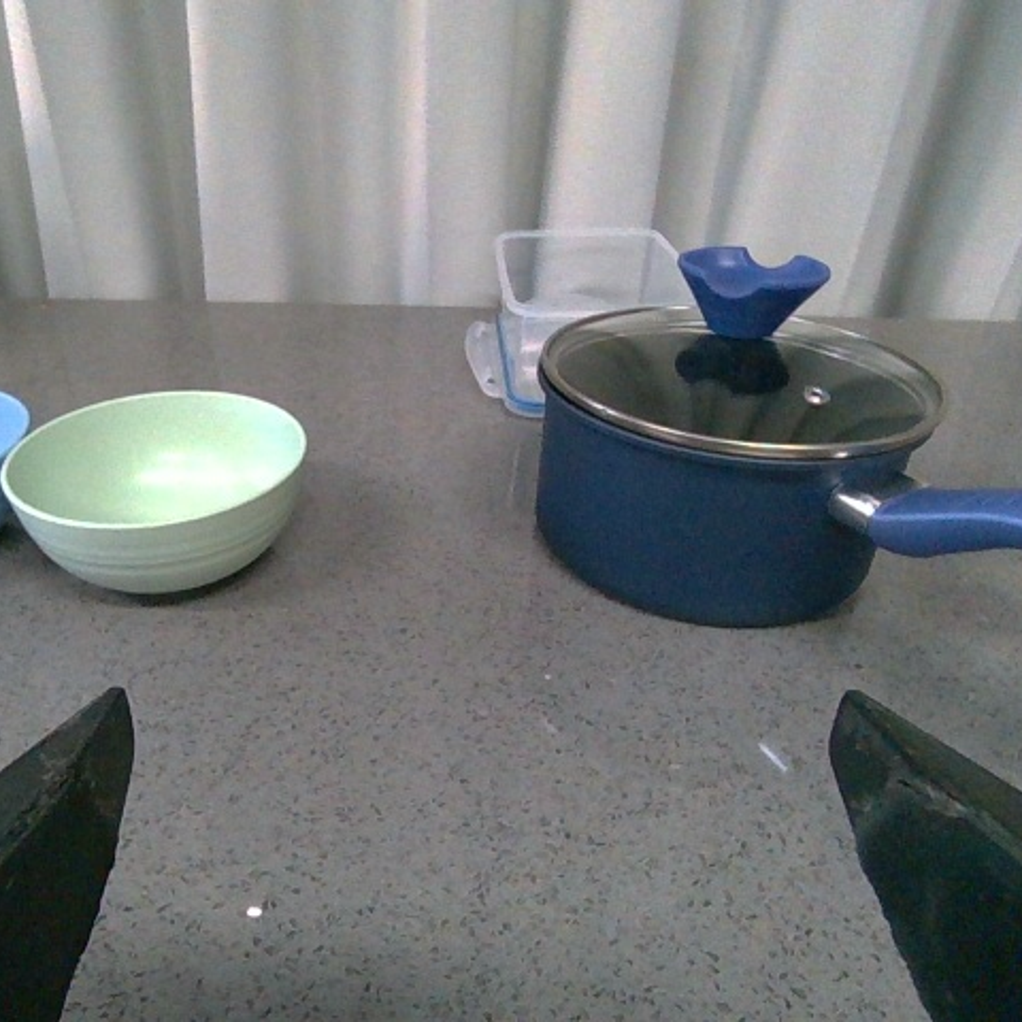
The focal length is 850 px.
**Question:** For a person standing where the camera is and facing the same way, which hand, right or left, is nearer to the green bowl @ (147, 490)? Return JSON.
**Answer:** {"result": "left"}

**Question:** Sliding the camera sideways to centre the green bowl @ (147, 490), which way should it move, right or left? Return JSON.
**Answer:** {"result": "left"}

